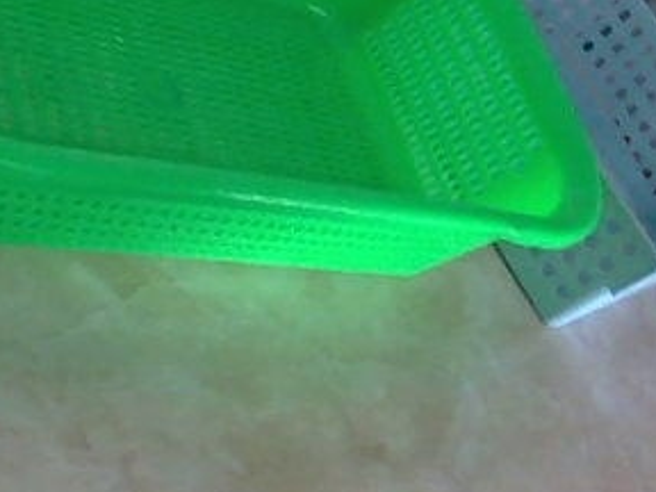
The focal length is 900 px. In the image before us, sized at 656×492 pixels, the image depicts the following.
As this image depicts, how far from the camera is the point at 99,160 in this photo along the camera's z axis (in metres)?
0.28

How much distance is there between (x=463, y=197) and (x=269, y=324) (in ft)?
0.48

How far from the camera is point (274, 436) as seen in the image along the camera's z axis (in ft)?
1.28

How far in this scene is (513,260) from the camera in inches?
22.49

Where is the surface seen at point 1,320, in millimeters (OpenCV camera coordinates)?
(-128, 28, 339)

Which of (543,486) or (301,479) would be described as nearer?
(301,479)

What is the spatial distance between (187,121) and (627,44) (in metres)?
0.37

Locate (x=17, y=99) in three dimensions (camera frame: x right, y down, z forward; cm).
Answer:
(-14.1, -6.7, 40.1)

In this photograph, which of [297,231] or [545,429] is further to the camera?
[545,429]

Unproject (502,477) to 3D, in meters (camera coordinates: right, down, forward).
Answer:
(0.089, 0.119, 0.468)

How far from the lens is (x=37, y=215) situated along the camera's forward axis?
12.76 inches

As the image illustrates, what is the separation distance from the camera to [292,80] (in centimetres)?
53.7

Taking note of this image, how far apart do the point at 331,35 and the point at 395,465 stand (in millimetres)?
284

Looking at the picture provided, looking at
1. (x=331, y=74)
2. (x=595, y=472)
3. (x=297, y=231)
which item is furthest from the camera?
(x=331, y=74)

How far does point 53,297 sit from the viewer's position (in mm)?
360

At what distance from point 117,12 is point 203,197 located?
0.21m

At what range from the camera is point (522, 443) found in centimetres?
49.4

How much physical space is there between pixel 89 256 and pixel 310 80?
0.695 feet

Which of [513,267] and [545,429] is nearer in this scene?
[545,429]

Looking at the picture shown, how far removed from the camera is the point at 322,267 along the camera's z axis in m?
0.47

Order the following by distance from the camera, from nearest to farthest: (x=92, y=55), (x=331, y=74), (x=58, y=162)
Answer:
(x=58, y=162)
(x=92, y=55)
(x=331, y=74)

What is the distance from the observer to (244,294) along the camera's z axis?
42.8cm

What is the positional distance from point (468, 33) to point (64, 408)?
323 millimetres
